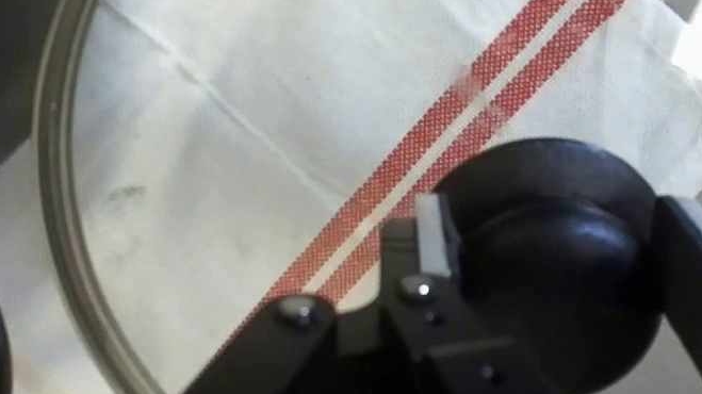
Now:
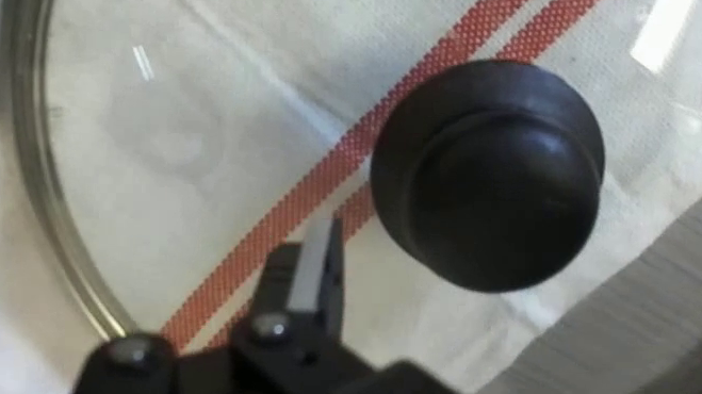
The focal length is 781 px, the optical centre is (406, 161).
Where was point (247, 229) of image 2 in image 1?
[275, 279]
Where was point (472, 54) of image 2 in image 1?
[433, 143]
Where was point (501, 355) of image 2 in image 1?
hidden
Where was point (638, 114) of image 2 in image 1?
hidden
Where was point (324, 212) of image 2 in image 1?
[328, 264]
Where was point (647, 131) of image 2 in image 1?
hidden
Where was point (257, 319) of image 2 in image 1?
on the gripper
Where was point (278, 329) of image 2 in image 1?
on the gripper
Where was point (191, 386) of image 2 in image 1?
on the gripper
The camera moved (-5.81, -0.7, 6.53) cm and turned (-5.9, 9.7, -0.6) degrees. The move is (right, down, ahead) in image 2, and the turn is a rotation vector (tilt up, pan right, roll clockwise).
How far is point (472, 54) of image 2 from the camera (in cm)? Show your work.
Match in image 1: (433, 143)
Lens distortion: small
Corrected for the turn = (433, 143) rotated by (5.9, -9.7, 0.6) degrees = (300, 61)
Shift in x = 300 - 472 = -172 px
Pixels from centre = 300 - 406 = -106 px
Depth = (focal length * move right - pixels from centre * move ahead) / shift = (781 * (-5.81) - (-106) * 6.53) / (-172) = (-4537.61 - (-692.18)) / (-172) = -3845.43 / (-172) = 22.4 cm
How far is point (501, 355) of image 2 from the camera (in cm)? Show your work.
Match in image 1: hidden, so can't triangulate
Depth ~ 26.1 cm
